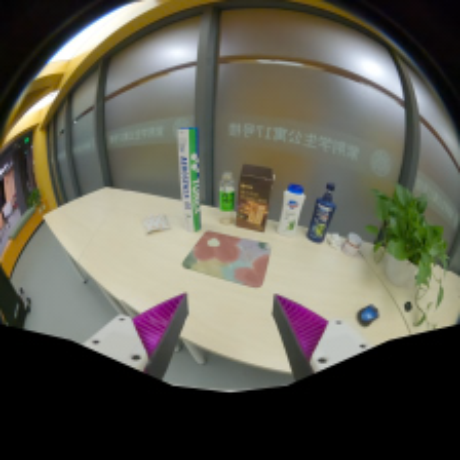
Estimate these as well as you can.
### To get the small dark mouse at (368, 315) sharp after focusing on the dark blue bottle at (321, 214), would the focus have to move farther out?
no

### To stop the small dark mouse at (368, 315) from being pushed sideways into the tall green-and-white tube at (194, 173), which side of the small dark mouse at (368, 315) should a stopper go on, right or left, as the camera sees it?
left

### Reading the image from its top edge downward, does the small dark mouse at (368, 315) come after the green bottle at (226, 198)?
yes

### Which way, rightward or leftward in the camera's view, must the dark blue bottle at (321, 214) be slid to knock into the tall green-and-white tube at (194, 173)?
leftward

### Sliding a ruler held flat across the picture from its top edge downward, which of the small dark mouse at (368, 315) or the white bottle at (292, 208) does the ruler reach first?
the white bottle

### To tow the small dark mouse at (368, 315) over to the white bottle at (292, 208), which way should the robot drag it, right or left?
left

